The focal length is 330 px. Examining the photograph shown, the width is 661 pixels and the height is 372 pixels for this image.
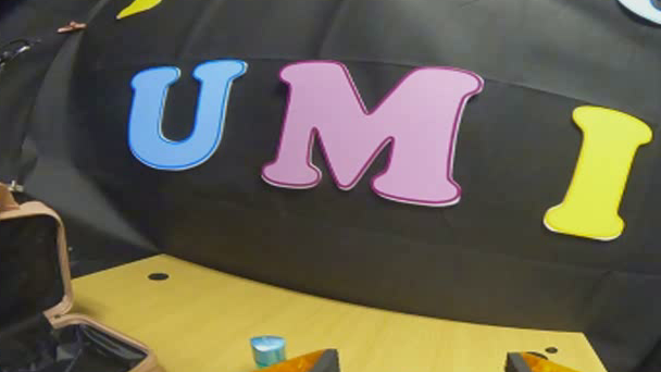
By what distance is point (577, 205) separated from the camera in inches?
18.11

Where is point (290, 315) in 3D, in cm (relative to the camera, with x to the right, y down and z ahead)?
(-9.3, 28.9, 61.9)

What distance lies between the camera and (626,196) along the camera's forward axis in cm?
41.7

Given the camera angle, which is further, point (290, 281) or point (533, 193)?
point (290, 281)

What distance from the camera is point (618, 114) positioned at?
400mm

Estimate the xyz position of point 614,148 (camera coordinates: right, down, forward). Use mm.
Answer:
(482, -108, 414)

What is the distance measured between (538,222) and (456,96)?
0.293m

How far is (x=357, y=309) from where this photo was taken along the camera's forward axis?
662mm

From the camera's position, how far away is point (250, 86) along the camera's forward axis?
0.626 m

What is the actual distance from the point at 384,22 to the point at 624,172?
0.538 m

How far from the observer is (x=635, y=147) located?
395 millimetres

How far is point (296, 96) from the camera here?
1.938 ft

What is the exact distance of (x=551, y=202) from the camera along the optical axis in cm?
48.0

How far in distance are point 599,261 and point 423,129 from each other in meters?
0.447

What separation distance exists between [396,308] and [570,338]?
40.6 cm

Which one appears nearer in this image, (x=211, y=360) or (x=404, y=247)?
(x=211, y=360)

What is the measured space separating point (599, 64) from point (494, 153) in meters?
0.302

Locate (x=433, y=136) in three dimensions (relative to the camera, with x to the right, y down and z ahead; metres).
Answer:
(0.166, -0.098, 0.530)

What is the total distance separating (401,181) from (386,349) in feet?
1.103

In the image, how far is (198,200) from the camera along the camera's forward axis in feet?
2.394
